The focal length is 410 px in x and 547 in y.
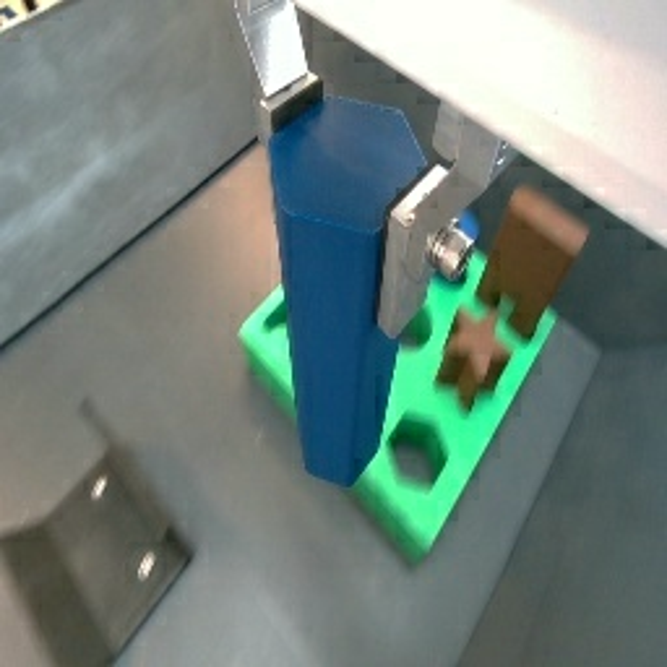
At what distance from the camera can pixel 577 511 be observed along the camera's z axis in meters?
0.346

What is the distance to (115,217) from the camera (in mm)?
503

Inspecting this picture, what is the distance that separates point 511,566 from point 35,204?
57.0 centimetres

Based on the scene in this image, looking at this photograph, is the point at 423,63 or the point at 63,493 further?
the point at 63,493

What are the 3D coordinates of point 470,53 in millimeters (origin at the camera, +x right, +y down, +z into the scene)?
(28, -41, 78)

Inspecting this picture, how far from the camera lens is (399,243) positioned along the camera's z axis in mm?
112

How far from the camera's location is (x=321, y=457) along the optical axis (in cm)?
21.1

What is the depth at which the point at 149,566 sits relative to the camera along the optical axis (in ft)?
1.151

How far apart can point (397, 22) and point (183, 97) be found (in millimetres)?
537

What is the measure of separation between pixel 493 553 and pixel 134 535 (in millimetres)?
324

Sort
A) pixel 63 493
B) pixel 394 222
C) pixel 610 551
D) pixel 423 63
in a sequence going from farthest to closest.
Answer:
pixel 63 493 > pixel 610 551 > pixel 394 222 > pixel 423 63

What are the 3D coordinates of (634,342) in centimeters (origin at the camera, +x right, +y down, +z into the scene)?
(32.7, 0.7, 42.7)

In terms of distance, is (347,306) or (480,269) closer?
(347,306)

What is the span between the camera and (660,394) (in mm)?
368

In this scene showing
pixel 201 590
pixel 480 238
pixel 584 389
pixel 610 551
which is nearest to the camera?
pixel 610 551

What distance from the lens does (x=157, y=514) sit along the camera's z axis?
0.326 metres

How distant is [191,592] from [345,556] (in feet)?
0.445

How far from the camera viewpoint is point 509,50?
2.85 inches

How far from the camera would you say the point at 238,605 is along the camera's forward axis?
13.61 inches

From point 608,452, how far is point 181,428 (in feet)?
1.333

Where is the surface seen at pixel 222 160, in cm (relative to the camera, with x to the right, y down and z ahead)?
(-14.6, -18.4, 57.3)

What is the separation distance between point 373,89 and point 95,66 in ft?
1.127
